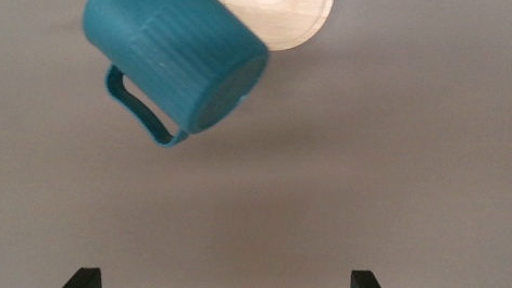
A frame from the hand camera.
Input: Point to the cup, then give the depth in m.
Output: [176, 55], 0.24 meters
